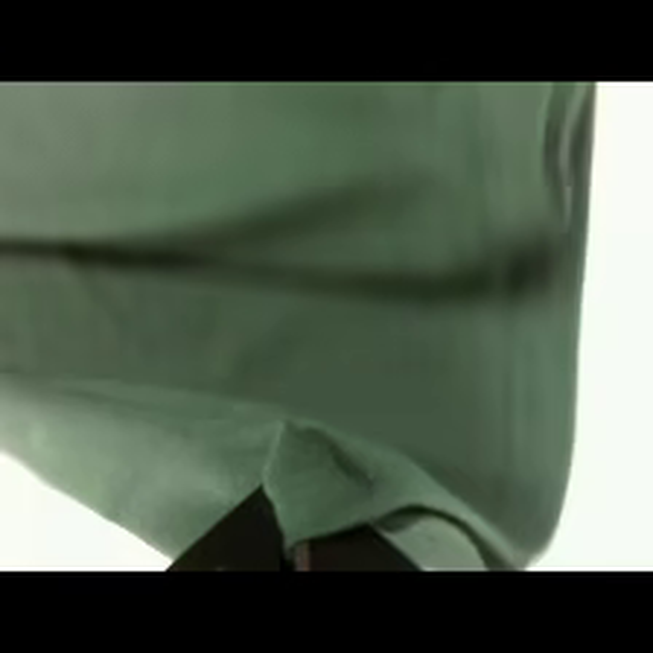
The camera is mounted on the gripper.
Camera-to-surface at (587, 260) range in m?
0.189 m
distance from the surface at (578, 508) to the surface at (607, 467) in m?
0.019 m
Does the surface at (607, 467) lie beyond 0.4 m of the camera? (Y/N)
N
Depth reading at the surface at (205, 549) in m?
0.139 m
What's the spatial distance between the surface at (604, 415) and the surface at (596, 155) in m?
0.076 m
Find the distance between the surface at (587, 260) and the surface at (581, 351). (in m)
0.027 m
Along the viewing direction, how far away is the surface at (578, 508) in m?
0.218 m
